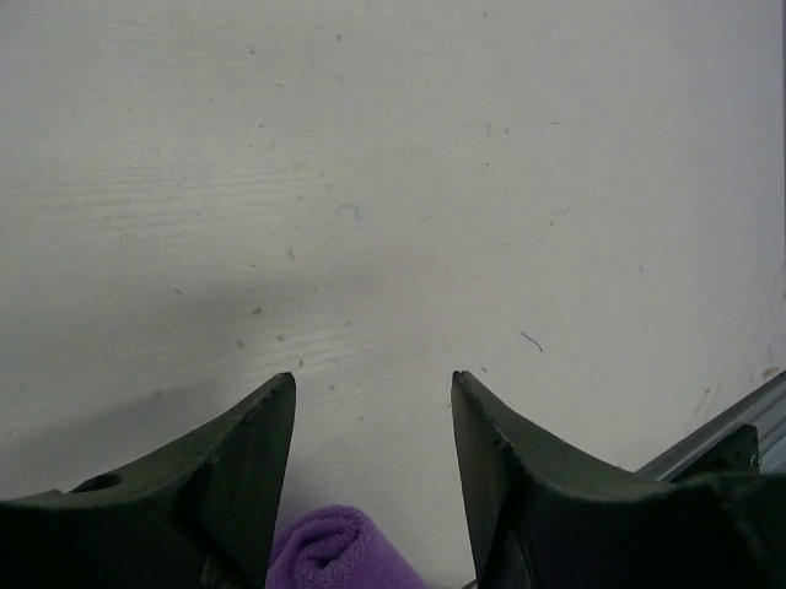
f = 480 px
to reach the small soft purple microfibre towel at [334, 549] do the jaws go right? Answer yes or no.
No.
